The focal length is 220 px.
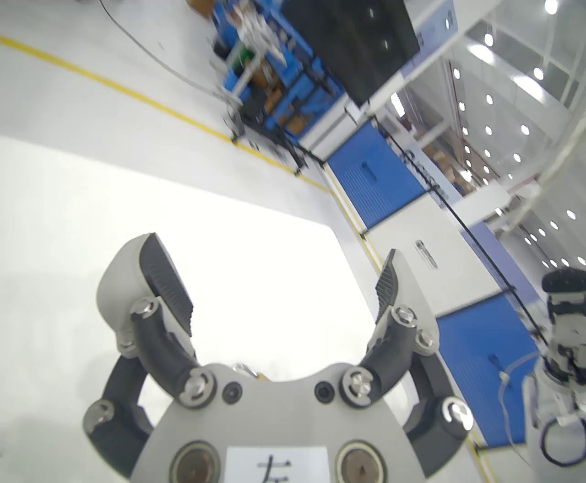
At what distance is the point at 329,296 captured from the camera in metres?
0.584

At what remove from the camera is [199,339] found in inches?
11.54

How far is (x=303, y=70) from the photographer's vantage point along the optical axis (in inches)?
74.19

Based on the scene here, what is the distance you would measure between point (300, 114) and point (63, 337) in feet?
9.712

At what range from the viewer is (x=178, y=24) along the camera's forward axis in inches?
109.31

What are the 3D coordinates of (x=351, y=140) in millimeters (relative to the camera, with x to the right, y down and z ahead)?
(1058, -1617, 3431)

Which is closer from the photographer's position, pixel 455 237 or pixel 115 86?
pixel 115 86

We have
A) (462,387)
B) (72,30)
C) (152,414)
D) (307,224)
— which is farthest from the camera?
(462,387)

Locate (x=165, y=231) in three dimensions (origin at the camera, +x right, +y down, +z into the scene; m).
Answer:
(-0.187, -0.018, 0.337)

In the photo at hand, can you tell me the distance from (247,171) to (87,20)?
177.6cm

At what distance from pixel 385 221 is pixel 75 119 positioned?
3.278 metres

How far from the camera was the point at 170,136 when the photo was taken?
1.558m

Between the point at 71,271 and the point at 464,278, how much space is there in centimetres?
328.3

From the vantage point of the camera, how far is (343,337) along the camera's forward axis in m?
0.534

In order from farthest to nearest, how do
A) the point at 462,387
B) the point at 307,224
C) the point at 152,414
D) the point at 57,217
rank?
the point at 462,387 → the point at 307,224 → the point at 57,217 → the point at 152,414

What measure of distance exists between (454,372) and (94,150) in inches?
154.07

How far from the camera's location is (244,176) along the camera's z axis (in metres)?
1.974

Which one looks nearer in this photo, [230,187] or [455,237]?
[230,187]

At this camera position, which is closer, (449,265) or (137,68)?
(137,68)

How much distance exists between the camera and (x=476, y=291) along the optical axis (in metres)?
2.408

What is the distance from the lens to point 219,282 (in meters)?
0.362

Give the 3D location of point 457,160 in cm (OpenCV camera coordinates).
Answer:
(503.0, -238.8, 613.7)

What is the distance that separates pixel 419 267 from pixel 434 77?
229.15 inches
